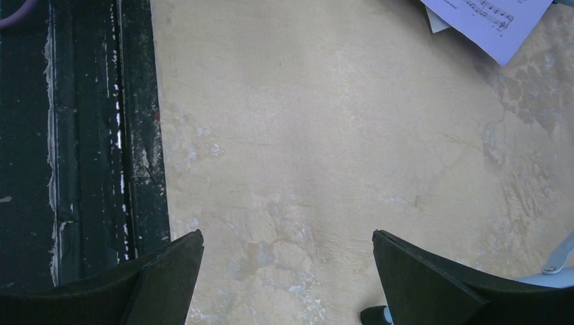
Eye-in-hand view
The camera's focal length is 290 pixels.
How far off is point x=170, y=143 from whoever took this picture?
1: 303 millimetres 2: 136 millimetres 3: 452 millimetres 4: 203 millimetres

1

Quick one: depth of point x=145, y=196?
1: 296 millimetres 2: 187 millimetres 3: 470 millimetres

1

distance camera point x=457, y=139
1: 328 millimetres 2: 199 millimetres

1

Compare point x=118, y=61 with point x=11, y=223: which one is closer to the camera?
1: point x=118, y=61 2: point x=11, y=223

2

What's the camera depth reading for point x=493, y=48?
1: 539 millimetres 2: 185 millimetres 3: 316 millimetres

3

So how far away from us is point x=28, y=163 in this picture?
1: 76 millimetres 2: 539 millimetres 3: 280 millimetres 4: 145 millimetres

3

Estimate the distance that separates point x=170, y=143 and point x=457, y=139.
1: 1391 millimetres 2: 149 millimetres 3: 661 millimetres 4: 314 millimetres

4

